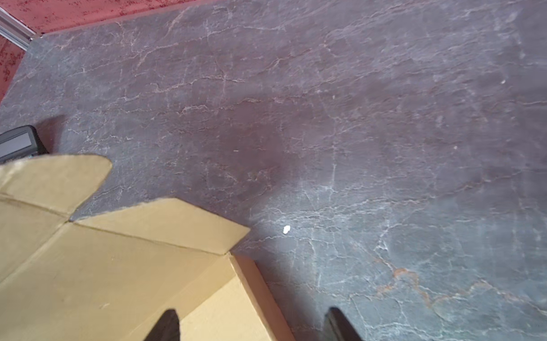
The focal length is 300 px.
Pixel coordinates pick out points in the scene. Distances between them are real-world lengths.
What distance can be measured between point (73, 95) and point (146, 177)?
25.4 cm

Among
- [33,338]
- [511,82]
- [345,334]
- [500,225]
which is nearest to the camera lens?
[345,334]

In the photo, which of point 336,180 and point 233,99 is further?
point 233,99

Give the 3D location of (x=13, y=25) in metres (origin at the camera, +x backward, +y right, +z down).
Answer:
(-0.607, -0.578, -0.303)

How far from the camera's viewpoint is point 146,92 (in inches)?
16.16

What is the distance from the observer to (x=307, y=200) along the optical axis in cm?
28.2

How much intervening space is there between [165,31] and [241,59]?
16.4cm

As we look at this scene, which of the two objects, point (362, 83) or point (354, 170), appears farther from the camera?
point (362, 83)

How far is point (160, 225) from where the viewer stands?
0.526ft

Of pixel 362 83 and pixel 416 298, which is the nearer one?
pixel 416 298

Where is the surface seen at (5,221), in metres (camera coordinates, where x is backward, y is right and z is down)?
(-0.107, -0.102, 0.018)

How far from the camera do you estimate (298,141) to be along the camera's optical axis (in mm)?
304

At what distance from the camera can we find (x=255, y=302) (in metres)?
0.229

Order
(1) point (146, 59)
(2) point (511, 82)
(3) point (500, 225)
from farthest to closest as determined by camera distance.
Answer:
(1) point (146, 59), (2) point (511, 82), (3) point (500, 225)

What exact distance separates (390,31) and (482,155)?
0.139 m

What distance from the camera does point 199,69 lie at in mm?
387

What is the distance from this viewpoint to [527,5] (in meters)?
0.266

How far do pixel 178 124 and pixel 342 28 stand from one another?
21.6 centimetres

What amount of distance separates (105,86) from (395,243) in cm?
45.2

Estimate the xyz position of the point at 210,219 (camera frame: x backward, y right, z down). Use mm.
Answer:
(-186, -40, 28)

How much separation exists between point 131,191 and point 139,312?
6.88 inches

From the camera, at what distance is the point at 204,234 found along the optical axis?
0.194m

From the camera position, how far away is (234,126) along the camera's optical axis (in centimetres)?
33.8
